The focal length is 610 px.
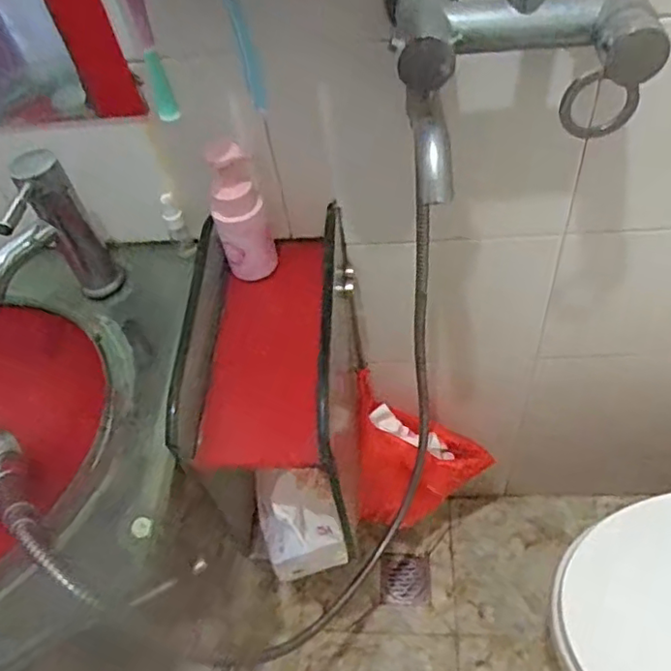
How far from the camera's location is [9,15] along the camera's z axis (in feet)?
5.35

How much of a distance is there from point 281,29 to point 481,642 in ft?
3.52

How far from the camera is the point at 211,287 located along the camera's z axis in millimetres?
659

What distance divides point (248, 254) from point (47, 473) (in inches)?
19.87

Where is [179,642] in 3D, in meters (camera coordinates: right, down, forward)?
(-0.282, 0.555, 1.104)

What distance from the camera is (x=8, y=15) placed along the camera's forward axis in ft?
5.35

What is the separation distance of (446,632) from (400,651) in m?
0.09

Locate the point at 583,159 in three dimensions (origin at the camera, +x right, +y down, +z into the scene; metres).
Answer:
(0.268, -0.191, 0.654)

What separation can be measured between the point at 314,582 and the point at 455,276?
74.8 cm

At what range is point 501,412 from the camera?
1067 mm

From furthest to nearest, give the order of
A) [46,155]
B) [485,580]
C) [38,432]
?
1. [485,580]
2. [38,432]
3. [46,155]

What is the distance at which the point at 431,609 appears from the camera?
117.5 cm

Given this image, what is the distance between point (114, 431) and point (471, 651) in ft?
2.77

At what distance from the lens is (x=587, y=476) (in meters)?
1.23

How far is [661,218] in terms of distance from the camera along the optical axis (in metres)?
0.73

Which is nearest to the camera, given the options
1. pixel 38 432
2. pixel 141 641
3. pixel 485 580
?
pixel 38 432

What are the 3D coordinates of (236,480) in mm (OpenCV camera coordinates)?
(-186, 273, 1149)

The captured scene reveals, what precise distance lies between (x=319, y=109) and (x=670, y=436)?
88.9cm

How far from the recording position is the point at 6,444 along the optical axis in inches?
26.96

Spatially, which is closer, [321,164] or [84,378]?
[321,164]

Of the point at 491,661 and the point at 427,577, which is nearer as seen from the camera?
the point at 491,661

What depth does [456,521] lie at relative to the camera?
1274mm
